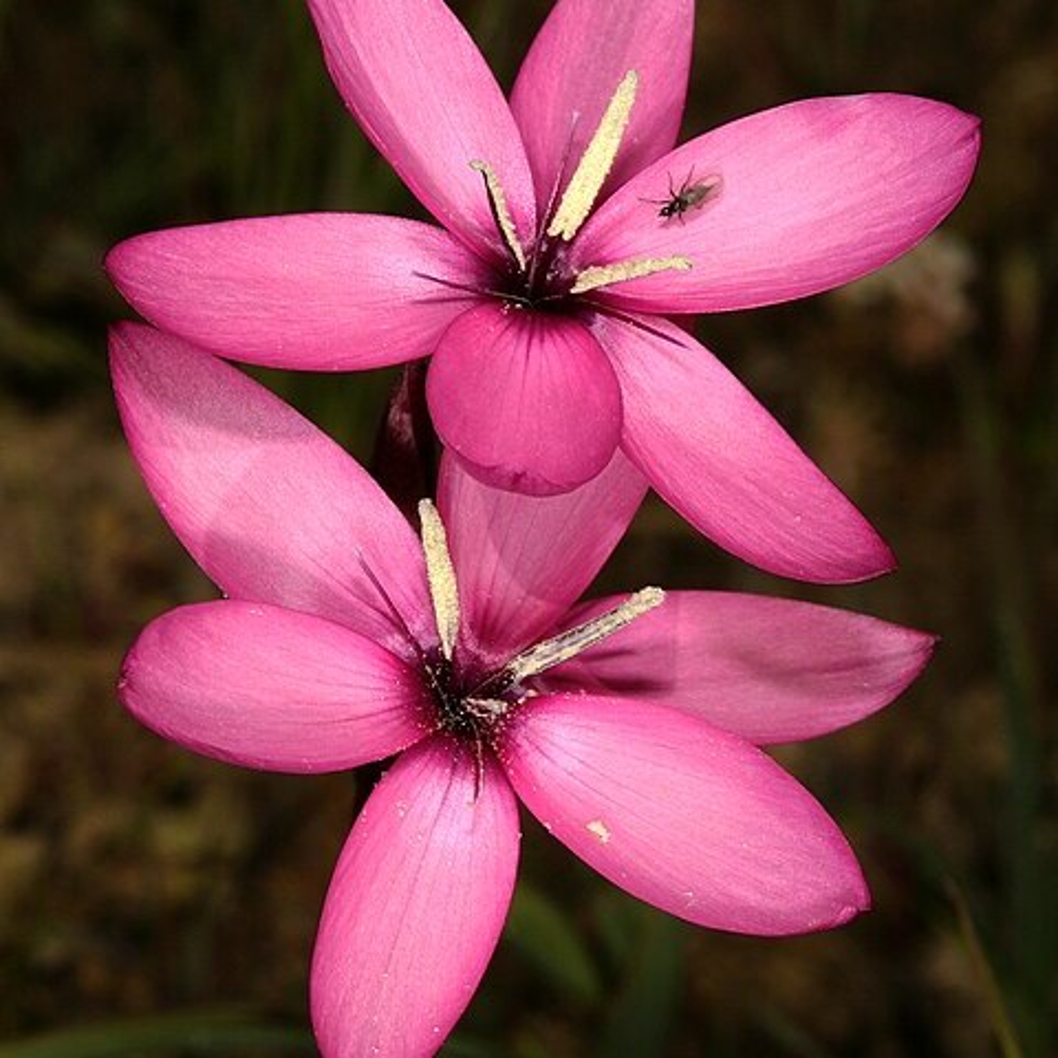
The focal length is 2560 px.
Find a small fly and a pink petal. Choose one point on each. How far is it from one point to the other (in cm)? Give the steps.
Small fly: at (686, 197), depth ≈ 13.3 cm
Pink petal: at (787, 201), depth ≈ 13.4 cm
Offset across the image ≈ 0.5 cm
Depth offset = 13.4 - 13.3 = 0.1 cm
Distance = √(offset across the image² + depth offset²) = √(0.5² + 0.1²) = 0.5 cm
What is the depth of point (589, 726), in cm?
12.8
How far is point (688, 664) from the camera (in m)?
0.134
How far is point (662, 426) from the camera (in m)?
0.131
